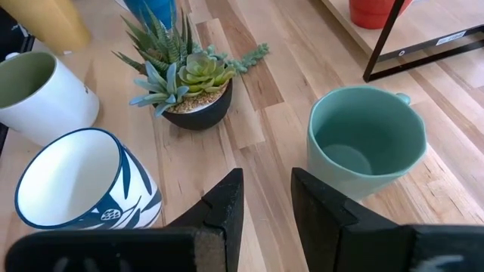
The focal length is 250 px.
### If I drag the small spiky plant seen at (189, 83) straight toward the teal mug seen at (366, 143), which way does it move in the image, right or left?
Right.

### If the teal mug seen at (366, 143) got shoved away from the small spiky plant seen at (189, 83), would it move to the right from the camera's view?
Yes.

